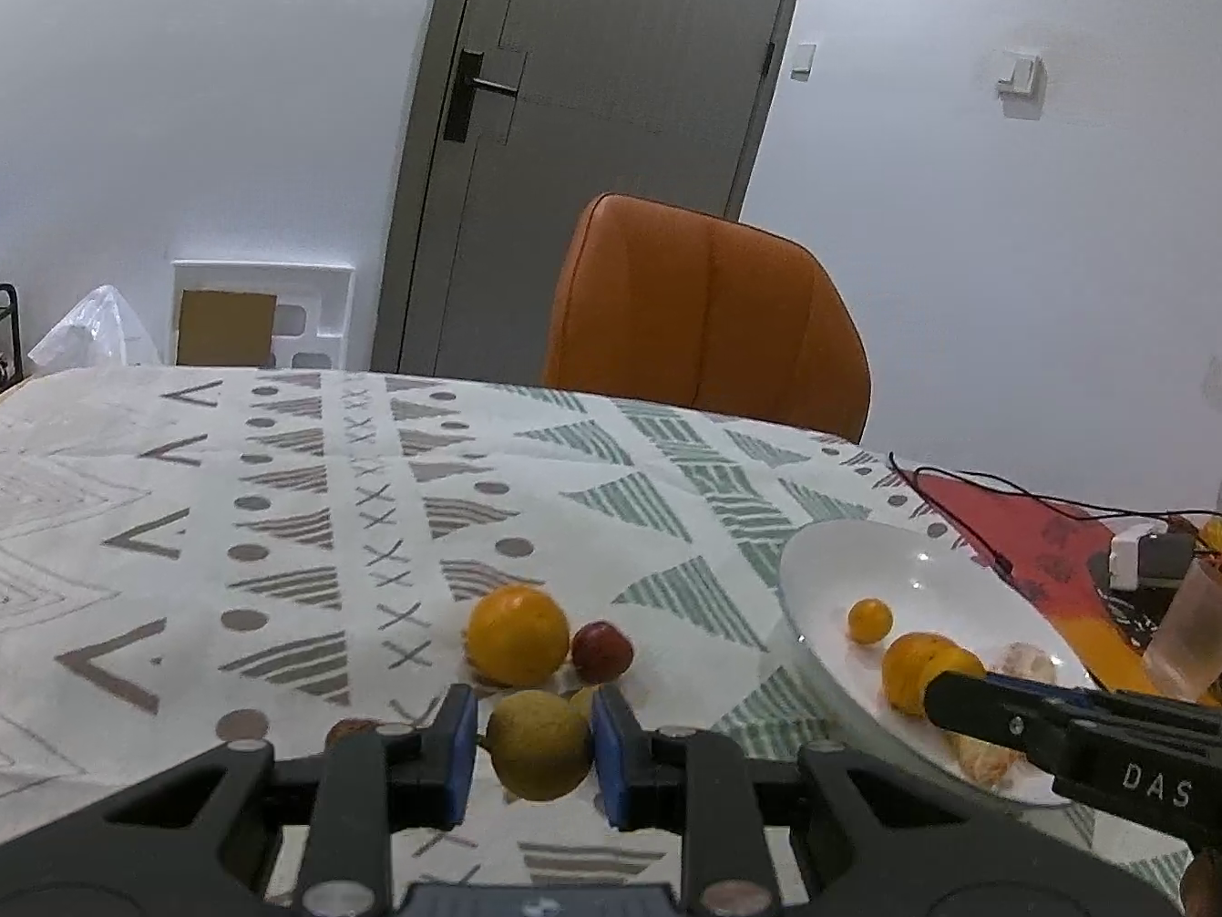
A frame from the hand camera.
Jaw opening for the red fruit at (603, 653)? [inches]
roughly 1.0 inches
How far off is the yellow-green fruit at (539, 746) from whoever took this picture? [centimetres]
Somewhere near 13.3 centimetres.
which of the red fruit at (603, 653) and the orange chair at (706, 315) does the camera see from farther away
I'd go with the orange chair.
